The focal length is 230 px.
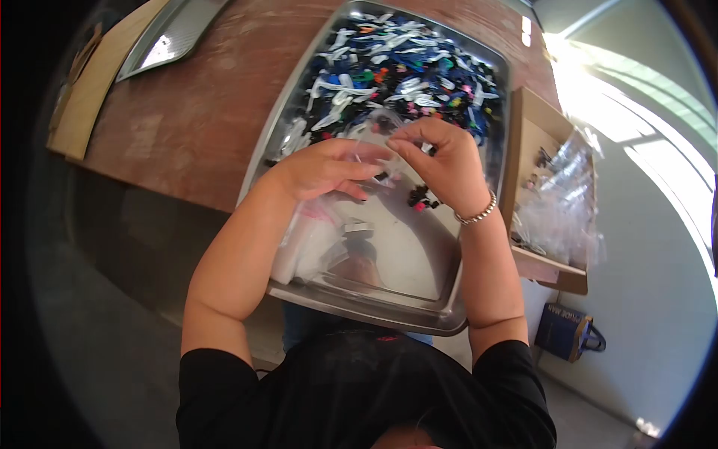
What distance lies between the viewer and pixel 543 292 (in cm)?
103.6

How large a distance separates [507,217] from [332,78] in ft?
1.158

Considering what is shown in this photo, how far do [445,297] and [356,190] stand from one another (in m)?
0.231

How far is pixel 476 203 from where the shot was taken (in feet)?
0.718

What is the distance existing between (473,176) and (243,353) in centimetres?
30.8

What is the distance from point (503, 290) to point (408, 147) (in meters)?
0.211

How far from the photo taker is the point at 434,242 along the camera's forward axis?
0.409 m

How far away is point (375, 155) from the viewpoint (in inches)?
11.29

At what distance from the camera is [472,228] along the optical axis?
0.252 meters

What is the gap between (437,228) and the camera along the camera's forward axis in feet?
1.316

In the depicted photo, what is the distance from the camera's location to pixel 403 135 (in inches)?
8.83

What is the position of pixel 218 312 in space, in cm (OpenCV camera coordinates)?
(-19.3, 10.5, 21.2)

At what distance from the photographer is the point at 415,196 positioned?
35.4cm

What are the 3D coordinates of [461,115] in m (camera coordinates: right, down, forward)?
(0.144, -0.191, 0.352)

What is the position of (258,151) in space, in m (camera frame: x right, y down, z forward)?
(-0.169, -0.103, 0.281)

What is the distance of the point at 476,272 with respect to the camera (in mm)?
266
